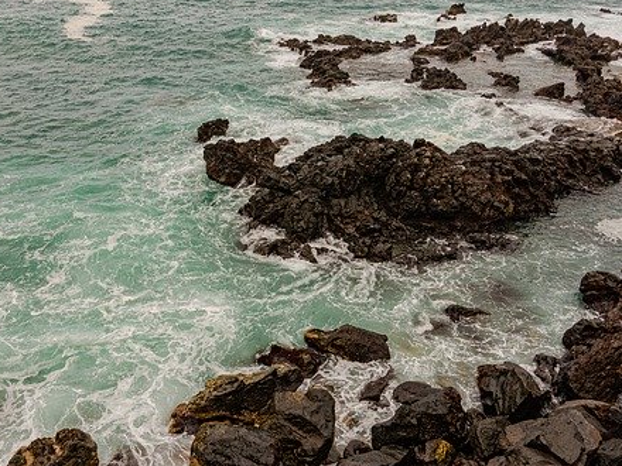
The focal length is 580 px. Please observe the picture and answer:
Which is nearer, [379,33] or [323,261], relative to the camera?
[323,261]

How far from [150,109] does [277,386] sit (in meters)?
31.7

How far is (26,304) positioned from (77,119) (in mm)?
22663

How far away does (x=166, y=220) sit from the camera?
1169 inches

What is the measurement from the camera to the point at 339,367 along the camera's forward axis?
65.6 ft

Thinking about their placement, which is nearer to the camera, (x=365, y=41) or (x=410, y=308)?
(x=410, y=308)

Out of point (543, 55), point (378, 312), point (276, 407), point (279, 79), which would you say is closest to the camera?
point (276, 407)

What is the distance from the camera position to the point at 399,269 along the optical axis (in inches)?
1011

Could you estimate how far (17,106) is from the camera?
144ft

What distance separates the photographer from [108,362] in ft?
66.4

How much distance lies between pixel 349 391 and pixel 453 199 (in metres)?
12.6

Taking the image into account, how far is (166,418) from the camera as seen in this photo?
17907mm

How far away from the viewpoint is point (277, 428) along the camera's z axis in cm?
1618

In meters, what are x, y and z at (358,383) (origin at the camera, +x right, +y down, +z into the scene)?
(1.59, 5.07, 19.24)

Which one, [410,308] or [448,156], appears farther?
[448,156]

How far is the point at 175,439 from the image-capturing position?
17.1 metres

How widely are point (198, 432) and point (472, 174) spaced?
18994 mm

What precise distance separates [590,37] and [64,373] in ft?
213

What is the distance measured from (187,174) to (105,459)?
2071 cm

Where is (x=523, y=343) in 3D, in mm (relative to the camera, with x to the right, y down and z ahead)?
(7839, 4100, 21306)

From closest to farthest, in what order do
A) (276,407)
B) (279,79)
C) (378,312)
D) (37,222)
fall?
1. (276,407)
2. (378,312)
3. (37,222)
4. (279,79)

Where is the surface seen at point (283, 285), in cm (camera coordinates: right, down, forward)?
(-119, 229, 2475)

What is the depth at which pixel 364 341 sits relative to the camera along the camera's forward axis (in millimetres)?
20401
